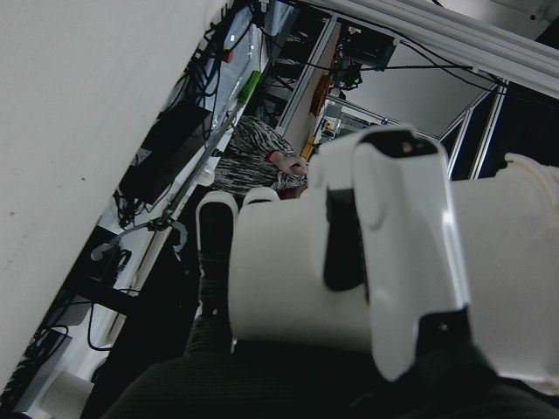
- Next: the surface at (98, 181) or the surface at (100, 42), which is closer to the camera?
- the surface at (100, 42)
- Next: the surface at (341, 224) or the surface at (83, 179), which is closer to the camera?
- the surface at (341, 224)
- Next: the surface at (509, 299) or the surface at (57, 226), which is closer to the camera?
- the surface at (509, 299)
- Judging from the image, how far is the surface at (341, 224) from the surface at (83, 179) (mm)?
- 450 millimeters
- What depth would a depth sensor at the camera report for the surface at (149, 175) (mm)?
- 641 millimeters
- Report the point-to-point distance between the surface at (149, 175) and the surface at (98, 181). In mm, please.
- 135 millimeters
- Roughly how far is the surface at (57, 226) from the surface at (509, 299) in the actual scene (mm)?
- 478 millimeters
